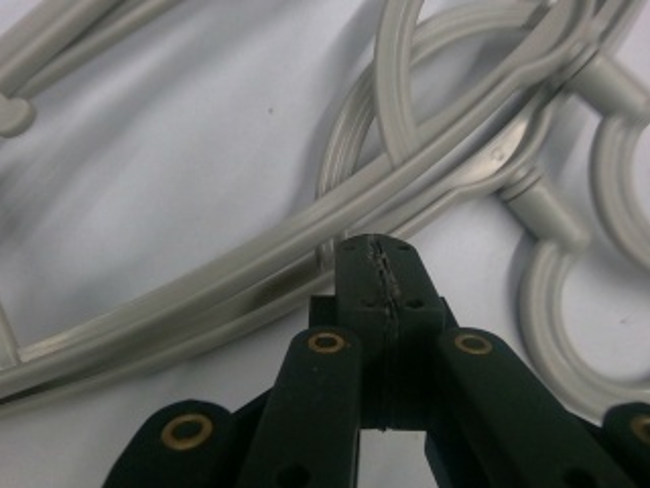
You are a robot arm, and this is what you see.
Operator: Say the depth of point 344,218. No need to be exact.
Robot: I'd estimate 10 cm.
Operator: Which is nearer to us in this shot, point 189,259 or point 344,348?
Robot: Point 344,348, it seems.
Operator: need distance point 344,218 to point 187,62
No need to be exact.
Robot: Roughly 9 cm.
